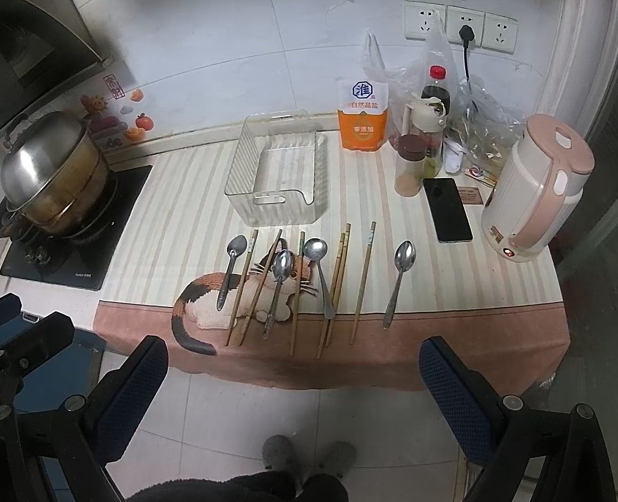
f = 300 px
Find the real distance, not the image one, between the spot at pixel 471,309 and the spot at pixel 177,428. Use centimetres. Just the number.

127.6

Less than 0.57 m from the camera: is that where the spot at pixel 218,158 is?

No.

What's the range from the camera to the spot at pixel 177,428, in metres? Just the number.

1.080

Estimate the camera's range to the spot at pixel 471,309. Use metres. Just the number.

0.452

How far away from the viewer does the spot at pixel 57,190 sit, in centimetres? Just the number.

48.8

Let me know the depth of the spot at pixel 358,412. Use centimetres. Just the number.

105.8

